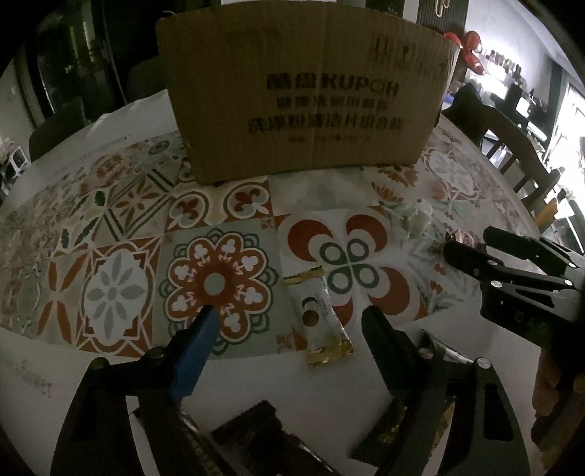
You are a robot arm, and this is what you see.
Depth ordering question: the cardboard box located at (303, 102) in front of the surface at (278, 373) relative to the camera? no
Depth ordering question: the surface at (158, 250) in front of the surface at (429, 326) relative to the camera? no
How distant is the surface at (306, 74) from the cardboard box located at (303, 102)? approx. 2.3 centimetres
